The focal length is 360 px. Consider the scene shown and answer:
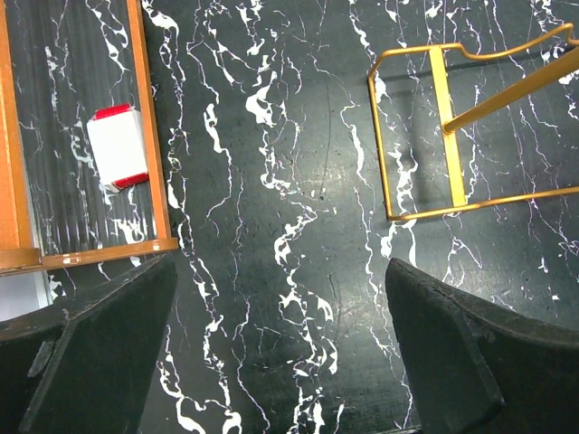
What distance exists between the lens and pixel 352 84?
1.200ft

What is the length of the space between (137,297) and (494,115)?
0.39m

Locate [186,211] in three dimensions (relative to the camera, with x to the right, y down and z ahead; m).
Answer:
(-0.099, -0.009, 0.367)

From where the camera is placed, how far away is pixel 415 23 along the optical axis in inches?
14.39

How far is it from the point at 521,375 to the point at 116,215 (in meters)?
0.38

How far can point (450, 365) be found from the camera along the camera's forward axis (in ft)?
0.30

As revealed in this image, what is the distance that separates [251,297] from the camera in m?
0.36

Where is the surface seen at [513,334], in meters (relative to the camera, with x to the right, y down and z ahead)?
(0.046, 0.023, 0.070)

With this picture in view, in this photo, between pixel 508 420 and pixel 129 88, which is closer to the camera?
pixel 508 420

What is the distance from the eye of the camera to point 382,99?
364 mm

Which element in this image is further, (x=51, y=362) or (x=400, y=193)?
(x=400, y=193)

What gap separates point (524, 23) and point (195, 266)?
1.384 feet

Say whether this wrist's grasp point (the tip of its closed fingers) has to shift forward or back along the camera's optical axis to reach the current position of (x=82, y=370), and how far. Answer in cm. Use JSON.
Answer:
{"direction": "back", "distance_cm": 6.8}

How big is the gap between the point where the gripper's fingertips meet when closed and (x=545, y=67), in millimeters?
178

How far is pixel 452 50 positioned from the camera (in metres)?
0.36

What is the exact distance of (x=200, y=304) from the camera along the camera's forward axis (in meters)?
0.36

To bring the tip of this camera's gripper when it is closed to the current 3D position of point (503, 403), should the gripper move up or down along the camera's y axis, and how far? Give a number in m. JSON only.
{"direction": "down", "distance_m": 0.017}

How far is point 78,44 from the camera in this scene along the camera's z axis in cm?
37.4

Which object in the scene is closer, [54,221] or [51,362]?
[51,362]

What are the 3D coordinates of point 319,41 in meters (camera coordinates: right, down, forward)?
(0.039, -0.186, 0.368)

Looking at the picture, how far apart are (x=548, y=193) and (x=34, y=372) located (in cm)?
40.9

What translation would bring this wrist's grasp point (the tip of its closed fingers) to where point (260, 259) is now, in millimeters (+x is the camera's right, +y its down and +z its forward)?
(-21, 23, 215)

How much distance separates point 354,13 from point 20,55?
0.36 m

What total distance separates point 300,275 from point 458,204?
16.2 cm

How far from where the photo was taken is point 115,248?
0.32 metres
